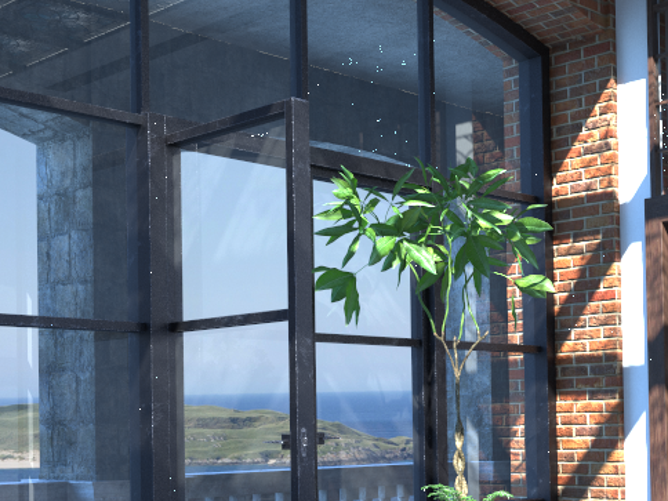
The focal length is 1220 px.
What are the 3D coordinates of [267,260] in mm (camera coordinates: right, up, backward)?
(-245, -38, -4540)

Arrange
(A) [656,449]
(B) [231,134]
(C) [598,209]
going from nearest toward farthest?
(B) [231,134] → (A) [656,449] → (C) [598,209]

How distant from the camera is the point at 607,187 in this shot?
6.53m

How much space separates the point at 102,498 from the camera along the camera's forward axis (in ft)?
15.3

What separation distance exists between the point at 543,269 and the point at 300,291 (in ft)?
8.66

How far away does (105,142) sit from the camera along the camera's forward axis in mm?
4887

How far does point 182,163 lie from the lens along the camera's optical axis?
4.96 meters

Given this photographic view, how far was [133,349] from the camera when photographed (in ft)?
15.9

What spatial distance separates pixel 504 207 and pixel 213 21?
1.47 metres

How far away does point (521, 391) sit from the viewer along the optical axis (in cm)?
655

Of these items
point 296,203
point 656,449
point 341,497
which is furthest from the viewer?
point 656,449

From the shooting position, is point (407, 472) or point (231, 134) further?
point (407, 472)

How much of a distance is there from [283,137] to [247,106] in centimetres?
94

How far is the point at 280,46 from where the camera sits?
560 cm

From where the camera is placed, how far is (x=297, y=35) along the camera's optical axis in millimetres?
5664

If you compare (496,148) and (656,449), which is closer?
(656,449)

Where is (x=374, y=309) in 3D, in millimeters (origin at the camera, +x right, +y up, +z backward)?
(194, -283, -5830)

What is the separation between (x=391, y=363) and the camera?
5.87 meters

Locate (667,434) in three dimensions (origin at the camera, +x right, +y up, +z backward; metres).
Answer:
(1.69, -0.92, -6.09)

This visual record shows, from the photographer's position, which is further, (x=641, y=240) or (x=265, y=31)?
(x=641, y=240)

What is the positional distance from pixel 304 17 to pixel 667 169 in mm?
2034

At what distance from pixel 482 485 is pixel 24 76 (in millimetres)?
3083

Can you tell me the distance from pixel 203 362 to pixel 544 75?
119 inches
